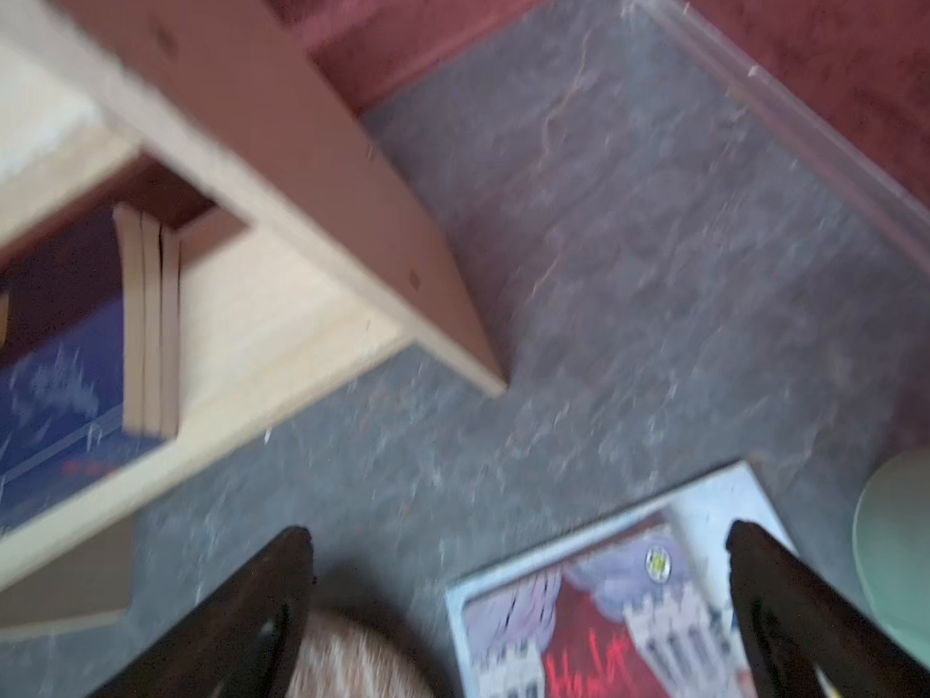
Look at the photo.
Query: Relative to the hand, does the dark blue book @ <12, 407> fall on the left or right?
Result: Compared with the jaws, the dark blue book @ <12, 407> is off to the left.
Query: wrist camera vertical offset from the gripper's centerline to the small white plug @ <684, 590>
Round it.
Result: I don't see the small white plug anywhere in the frame.
Query: In the image seen by the wrist camera, must the arm shift upward or downward to aim at the red-covered picture book @ <605, 622>?
Result: To be aimed dead at the red-covered picture book @ <605, 622>, I should move in my camera view down.
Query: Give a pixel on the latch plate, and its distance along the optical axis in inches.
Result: I can't see the latch plate here.
